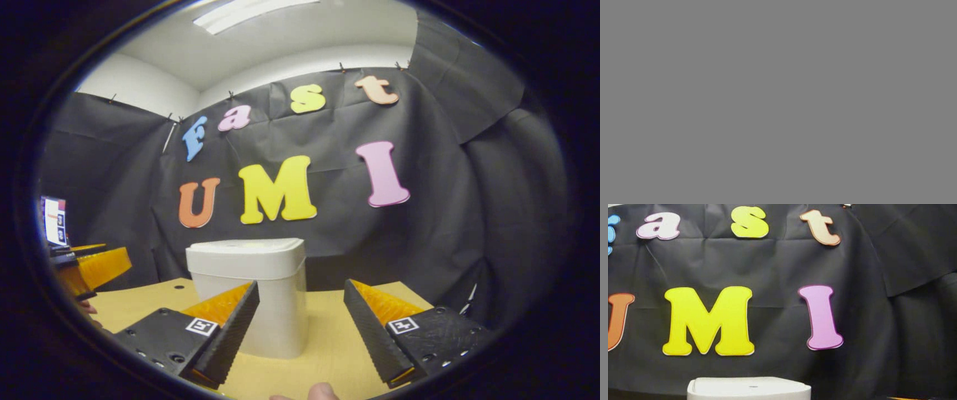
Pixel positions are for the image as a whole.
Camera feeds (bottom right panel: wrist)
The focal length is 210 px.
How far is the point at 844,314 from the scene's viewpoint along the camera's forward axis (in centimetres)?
86.6

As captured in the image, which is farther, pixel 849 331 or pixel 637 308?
pixel 849 331

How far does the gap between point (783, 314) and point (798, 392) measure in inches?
20.20

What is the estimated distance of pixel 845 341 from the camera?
0.831m

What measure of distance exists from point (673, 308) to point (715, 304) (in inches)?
6.29

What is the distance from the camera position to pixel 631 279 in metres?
0.659

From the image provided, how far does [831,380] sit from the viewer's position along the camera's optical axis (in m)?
0.768

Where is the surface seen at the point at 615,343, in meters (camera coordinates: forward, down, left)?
(0.541, 0.158, 0.580)

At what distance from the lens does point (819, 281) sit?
878mm

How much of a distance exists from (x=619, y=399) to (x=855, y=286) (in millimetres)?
1095

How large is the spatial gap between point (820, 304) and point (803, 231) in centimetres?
41.8

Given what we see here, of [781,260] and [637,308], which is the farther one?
[781,260]

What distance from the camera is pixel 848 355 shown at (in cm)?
81.7

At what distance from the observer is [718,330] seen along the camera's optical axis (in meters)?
0.692

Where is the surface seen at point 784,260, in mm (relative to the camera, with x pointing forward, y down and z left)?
(875, -195, -20)

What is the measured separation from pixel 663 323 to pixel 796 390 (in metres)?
0.576

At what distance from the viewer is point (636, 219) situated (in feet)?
2.509

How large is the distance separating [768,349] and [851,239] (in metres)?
0.758

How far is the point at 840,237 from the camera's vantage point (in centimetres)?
100.9

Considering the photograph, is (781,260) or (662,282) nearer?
(662,282)

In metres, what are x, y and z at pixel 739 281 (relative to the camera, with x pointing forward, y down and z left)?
(0.784, -0.093, 0.163)
